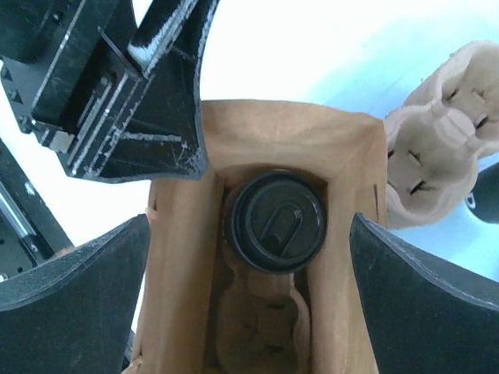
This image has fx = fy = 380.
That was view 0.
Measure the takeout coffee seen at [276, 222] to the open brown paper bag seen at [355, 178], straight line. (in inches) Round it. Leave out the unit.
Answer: 4
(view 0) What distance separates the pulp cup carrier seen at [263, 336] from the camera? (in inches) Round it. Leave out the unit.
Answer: 17
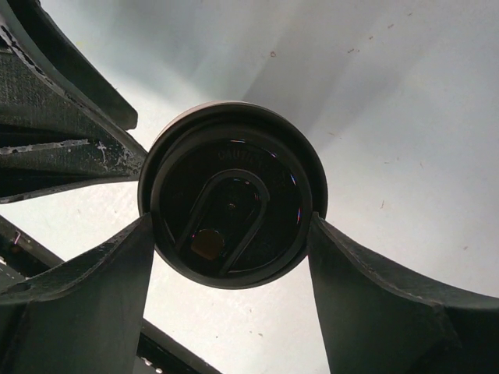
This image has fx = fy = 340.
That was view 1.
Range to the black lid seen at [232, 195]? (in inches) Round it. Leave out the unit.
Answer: 6
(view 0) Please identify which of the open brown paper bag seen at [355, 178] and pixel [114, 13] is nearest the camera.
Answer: pixel [114, 13]
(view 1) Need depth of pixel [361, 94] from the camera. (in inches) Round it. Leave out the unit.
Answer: 10
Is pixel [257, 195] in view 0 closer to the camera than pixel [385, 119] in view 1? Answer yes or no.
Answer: no
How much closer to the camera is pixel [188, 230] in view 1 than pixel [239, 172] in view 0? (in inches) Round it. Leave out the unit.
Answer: 8
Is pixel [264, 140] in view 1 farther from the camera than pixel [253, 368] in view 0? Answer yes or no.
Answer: no
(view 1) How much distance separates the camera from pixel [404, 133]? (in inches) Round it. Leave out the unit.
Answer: 10
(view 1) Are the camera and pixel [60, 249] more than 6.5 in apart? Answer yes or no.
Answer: yes
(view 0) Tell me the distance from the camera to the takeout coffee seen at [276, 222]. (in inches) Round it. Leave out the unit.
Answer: 13
